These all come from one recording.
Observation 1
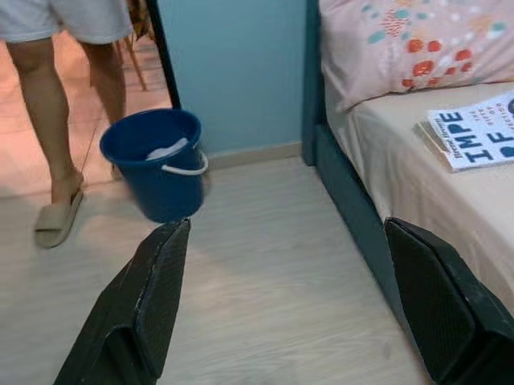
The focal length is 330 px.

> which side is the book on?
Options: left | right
right
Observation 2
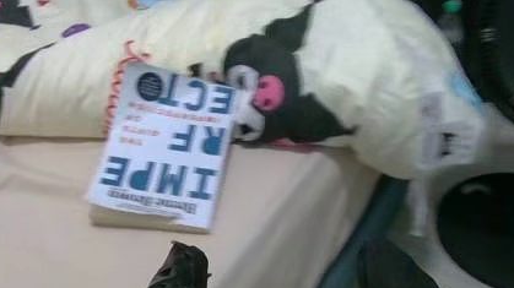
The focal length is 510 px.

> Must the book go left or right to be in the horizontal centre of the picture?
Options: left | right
right
